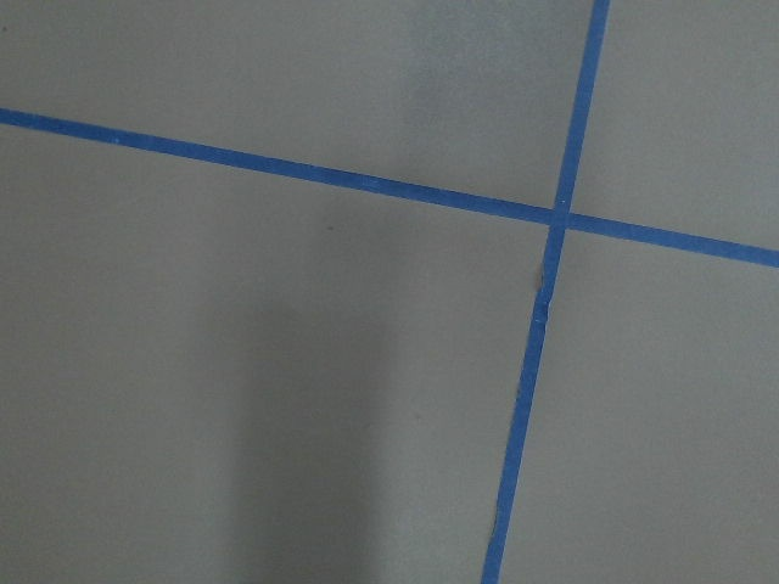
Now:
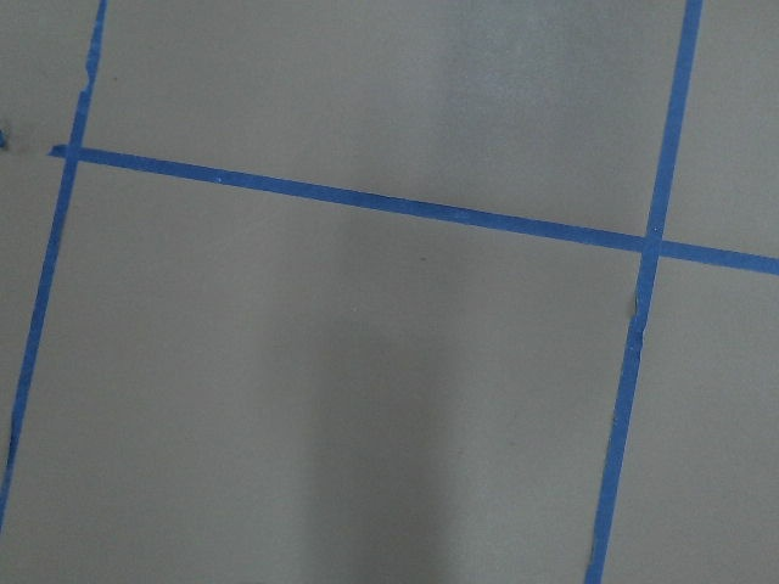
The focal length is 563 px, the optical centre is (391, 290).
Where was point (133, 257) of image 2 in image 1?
[21, 221]
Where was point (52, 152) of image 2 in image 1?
out of view
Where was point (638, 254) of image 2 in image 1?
[546, 227]
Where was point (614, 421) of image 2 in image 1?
[518, 393]
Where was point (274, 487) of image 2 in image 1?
[172, 464]
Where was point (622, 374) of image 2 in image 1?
[528, 346]
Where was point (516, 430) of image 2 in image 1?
[422, 402]
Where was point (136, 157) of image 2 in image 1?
[26, 114]
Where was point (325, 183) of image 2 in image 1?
[230, 146]
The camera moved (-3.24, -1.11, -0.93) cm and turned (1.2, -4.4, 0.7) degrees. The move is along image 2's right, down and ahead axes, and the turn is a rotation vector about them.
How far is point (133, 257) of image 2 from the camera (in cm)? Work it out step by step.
Match in image 1: (21, 221)
Lens distortion: small
With the camera's turn undone = (21, 221) rotated by (-1.2, 4.4, -0.7) degrees = (80, 240)
Shift in x = 80 - 133 = -53 px
Pixels from centre = 80 - 391 = -311 px
Depth = (focal length * move right - pixels from centre * move ahead) / shift = (563 * (-3.24) - (-311) * (-0.93)) / (-53) = (-1824.12 - 289.23) / (-53) = -2113.35 / (-53) = 39.9 cm
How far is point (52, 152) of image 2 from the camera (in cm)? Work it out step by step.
Match in image 1: out of view, so can't triangulate
Depth ~ 40.6 cm
